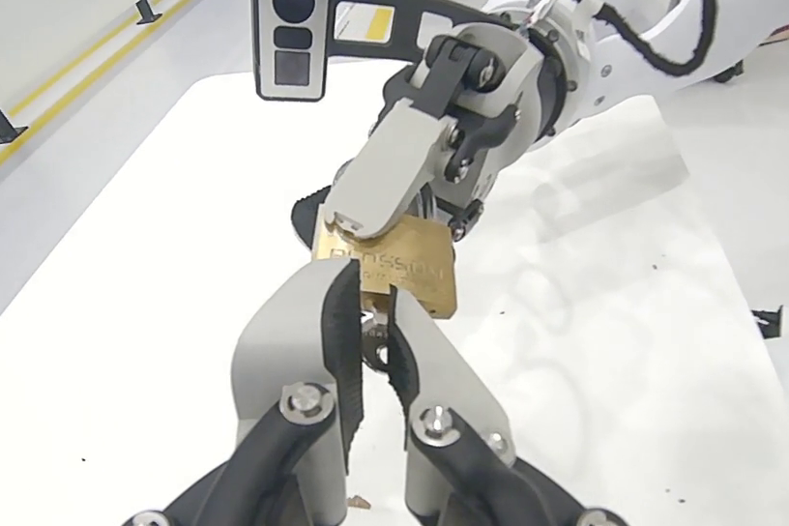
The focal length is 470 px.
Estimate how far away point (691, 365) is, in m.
0.282
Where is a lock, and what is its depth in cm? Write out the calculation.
Location: (409, 261)
Opposite edges: (312, 249), (455, 270)
Apparent size = sqrt((455 - 312)^2 + (270 - 249)^2) = 145 px
Real size ≈ 4.4 cm
Distance = focal length * real size / apparent size = 470 * 4.4 / 145 = 14.3 cm
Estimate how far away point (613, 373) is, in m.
0.286
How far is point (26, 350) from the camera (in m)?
0.366
